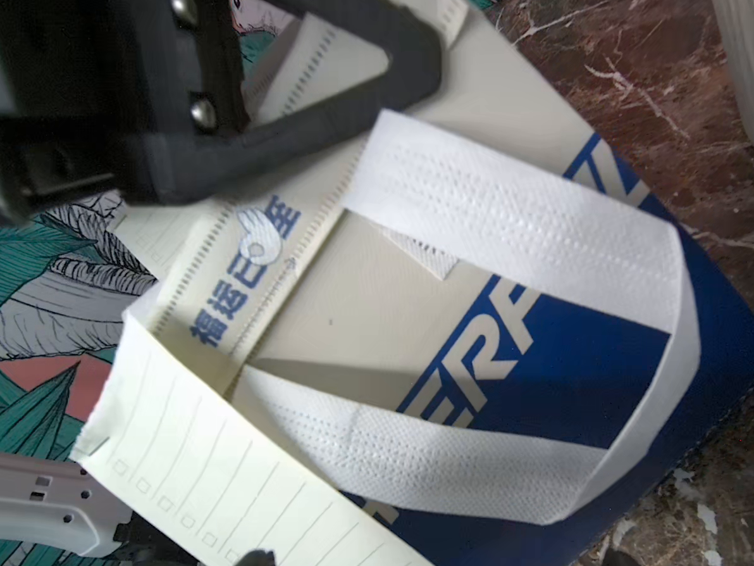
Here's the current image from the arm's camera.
Input: If the photo were mistakenly rotated 180 degrees and then flipped left-to-right, which side of centre would the white lined takeout receipt seen at [259, 523] be on, right or left?
Output: Left
Input: With respect to the white lined takeout receipt seen at [259, 523], does a leftward slide of the gripper in the camera image move it toward it or away from it?
Output: Toward it
